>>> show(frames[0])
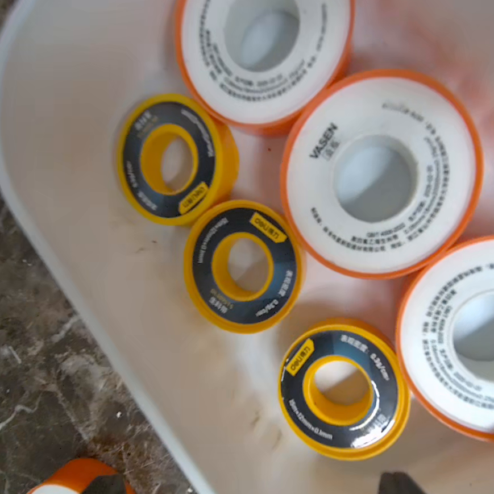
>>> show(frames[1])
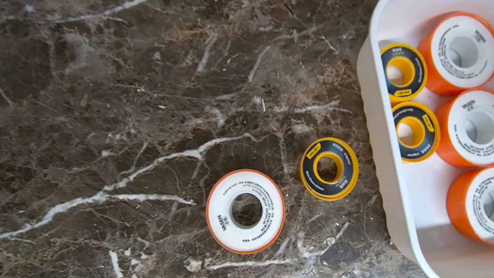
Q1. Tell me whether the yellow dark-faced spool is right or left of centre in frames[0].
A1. left

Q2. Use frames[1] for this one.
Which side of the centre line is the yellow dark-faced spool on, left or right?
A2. right

